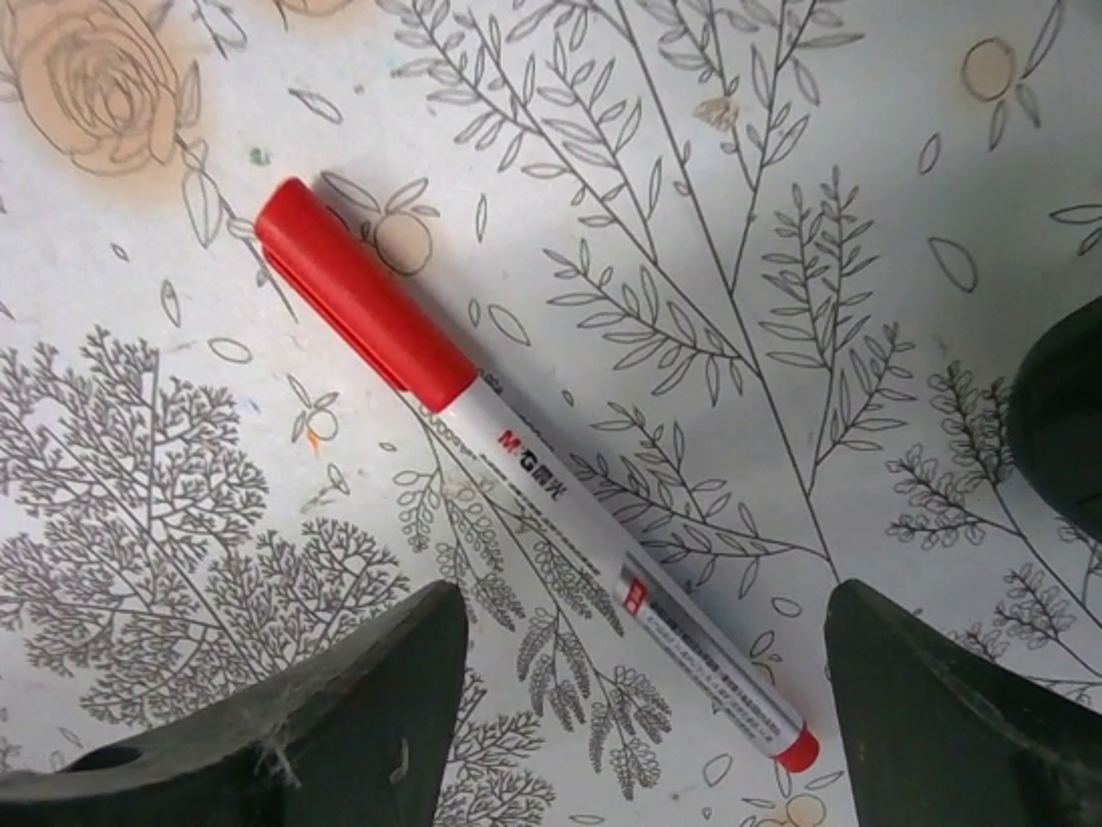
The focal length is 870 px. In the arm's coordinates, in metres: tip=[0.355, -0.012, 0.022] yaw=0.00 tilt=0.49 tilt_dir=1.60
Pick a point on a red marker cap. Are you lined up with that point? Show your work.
Red marker cap: at (310, 250)
Where the gripper would land: (644, 574)
Error right in the image ≈ -0.052 m
Error up in the image ≈ 0.058 m
Image right, in the arm's axes = (cos(yaw), sin(yaw)) = (cos(0.00), sin(0.00)) = (1.000, 0.000)
Image up, in the arm's axes = (-sin(yaw), cos(yaw)) = (0.000, 1.000)
Move = error right * image right + error up * image up = -0.052 * (1.000, 0.000) + 0.058 * (0.000, 1.000) = (-0.052, 0.058) m
Target = tip + move = (0.355, -0.012) + (-0.052, 0.058) = (0.303, 0.046) m
Length of the move = sqrt((-0.052)^2 + 0.058^2) = 0.078 m
Lined up (within 0.02 m)? 0.078 >= 0.02, so no
